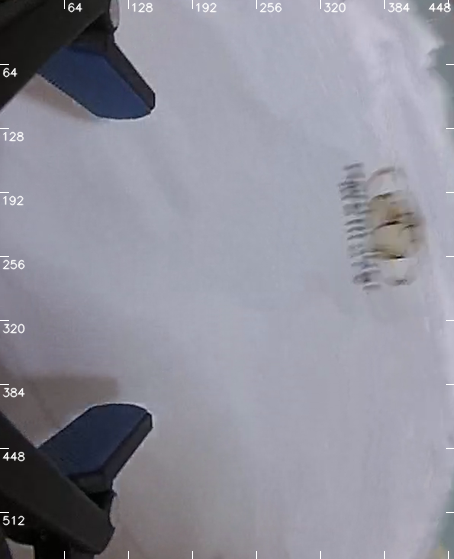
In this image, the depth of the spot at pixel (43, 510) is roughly 7.4 centimetres.
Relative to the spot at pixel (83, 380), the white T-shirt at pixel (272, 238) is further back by 8.3 centimetres.
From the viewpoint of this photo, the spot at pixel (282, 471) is 24.2 centimetres away.
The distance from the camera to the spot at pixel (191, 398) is 20.4 centimetres.
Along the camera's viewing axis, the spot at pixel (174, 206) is 20.6 centimetres out.
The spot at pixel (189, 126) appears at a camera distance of 21.4 centimetres.
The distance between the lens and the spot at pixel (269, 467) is 23.5 centimetres.
